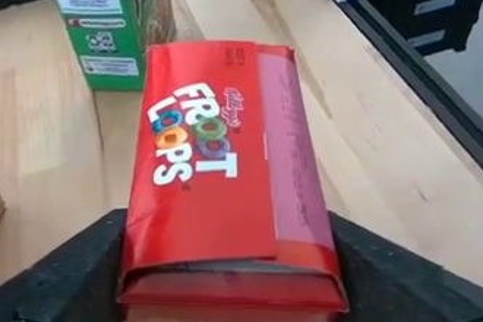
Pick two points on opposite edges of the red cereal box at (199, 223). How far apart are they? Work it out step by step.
Actual size: about 3.8 cm
Edges: (128, 223), (328, 223)
Size in pixels = 328 - 128 = 200 px
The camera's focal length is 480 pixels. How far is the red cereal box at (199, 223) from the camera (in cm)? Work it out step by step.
Depth = focal length * actual size / size in pixels = 480 * 3.8 / 200 = 9.1 cm
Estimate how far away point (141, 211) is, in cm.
9.1
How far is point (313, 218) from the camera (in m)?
0.088
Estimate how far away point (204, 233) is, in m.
0.085
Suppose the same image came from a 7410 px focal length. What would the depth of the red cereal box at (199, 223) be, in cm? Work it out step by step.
Depth = focal length * actual size / size in pixels = 7410 * 3.8 / 200 = 140.8 cm
